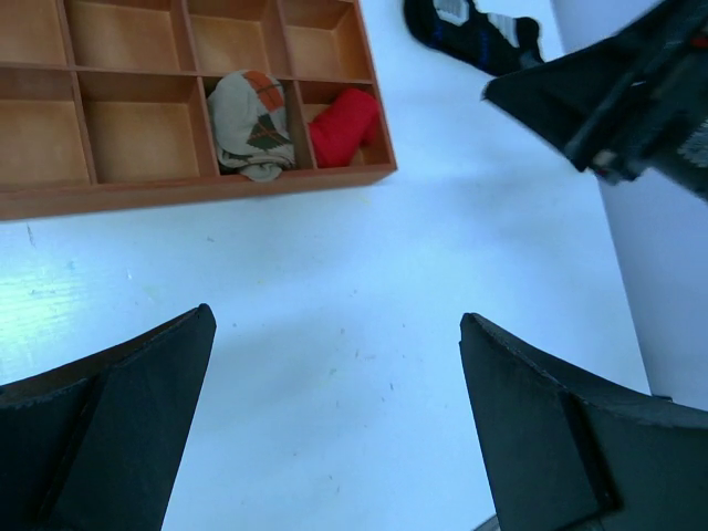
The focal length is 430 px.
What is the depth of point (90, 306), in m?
0.320
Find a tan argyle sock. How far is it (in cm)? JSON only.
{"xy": [252, 124], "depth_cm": 32.9}
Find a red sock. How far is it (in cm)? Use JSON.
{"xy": [343, 124], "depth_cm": 39.7}
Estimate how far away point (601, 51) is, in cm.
23.9
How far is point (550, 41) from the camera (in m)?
0.671
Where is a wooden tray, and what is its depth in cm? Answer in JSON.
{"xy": [199, 194], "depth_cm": 34.4}
